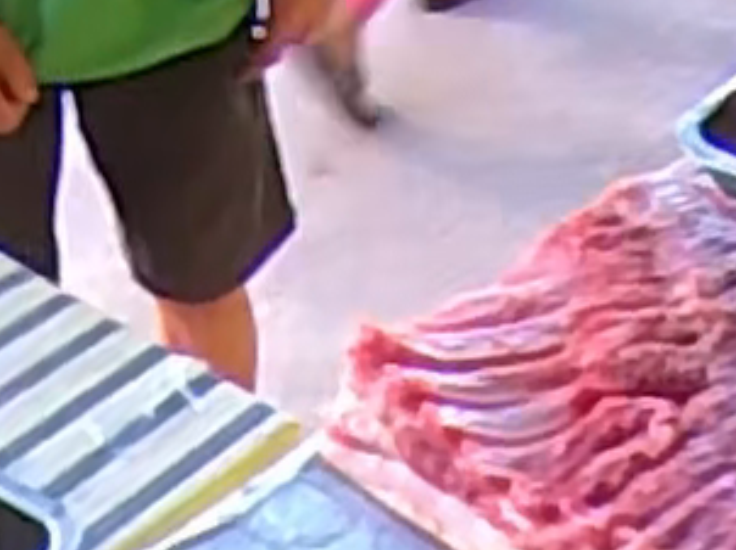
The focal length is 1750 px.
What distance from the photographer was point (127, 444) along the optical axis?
981 mm

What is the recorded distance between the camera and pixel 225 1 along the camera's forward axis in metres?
1.385

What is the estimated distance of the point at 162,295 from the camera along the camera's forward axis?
1.610 meters

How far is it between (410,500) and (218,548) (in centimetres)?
10.0

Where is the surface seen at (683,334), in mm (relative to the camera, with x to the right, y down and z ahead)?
(167, 32, 917)

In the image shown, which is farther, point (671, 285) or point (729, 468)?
point (671, 285)

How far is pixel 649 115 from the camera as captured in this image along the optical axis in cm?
289.9

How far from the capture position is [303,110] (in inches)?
87.51

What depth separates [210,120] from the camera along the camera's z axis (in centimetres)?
151.3

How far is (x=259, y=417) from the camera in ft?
3.236

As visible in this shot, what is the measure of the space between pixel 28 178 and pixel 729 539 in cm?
82.2

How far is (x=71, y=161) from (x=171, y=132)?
0.285 ft

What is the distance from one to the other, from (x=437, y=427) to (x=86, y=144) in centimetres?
67.1

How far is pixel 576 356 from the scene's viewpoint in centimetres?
91.7

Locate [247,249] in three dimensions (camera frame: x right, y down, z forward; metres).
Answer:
(-0.111, -0.024, 1.639)

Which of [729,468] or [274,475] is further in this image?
[274,475]

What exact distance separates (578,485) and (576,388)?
6.5 centimetres

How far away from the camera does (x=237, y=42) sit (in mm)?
1480

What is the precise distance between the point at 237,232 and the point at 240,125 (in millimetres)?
125

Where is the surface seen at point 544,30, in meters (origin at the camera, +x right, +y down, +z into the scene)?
(0.288, -0.400, 2.838)
